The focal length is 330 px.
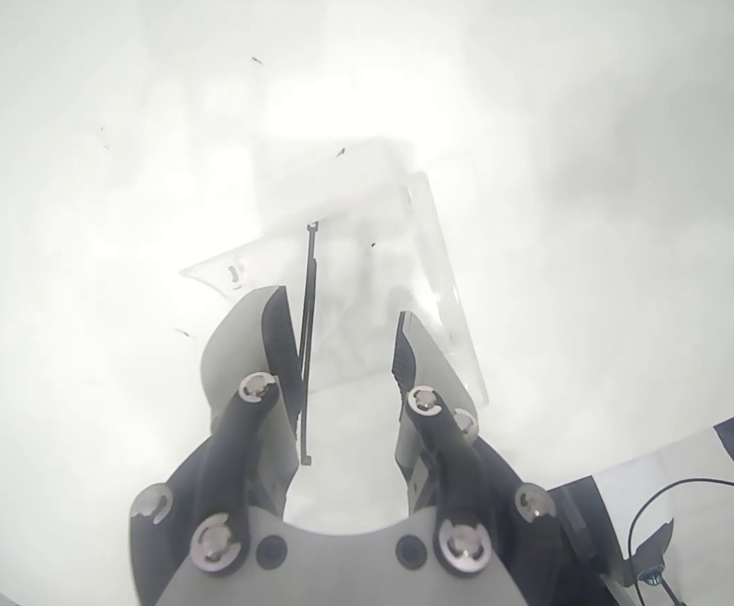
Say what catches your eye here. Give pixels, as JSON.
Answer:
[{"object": "single clear sheet", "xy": [432, 250]}]

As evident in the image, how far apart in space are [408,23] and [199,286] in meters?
0.144

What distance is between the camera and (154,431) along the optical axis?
0.193 meters

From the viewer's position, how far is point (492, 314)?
16.3 cm

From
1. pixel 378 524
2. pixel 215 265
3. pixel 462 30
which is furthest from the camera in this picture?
pixel 378 524

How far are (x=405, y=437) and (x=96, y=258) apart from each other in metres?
0.176

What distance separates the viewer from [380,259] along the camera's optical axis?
15.6cm

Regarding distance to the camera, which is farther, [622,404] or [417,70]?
[622,404]

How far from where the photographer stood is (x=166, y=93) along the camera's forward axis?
0.134 metres

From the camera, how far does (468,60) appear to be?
0.427 feet

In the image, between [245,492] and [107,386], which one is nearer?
[245,492]

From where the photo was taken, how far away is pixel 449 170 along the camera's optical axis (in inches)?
5.63

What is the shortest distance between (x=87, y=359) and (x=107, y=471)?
9.0 cm

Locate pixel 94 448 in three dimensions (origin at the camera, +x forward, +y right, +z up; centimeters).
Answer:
(20.0, -18.4, -9.8)

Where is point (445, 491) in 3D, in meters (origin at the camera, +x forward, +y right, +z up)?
(0.066, 0.016, -0.039)

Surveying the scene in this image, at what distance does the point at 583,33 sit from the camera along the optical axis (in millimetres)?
126

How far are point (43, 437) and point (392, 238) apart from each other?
27.0 centimetres

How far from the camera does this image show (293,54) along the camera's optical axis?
130 mm
